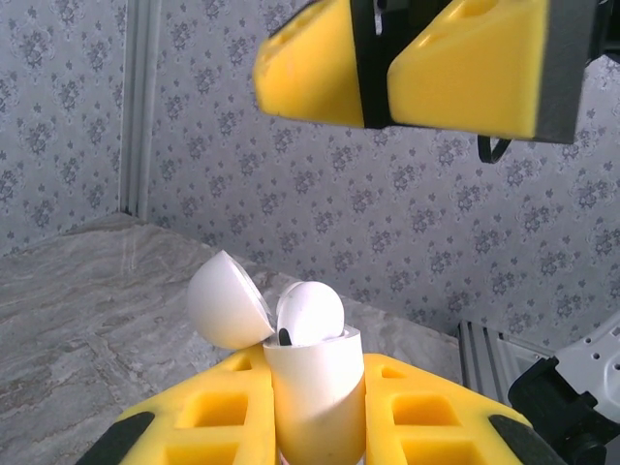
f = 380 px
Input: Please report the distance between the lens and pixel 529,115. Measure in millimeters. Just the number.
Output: 97
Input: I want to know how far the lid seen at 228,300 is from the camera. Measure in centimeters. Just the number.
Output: 7.5
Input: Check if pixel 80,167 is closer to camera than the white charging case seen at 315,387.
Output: no
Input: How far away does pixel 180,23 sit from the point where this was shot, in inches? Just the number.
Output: 27.0
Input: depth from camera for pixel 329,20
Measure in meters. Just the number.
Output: 0.154
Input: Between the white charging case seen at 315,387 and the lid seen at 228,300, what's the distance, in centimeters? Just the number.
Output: 2.4
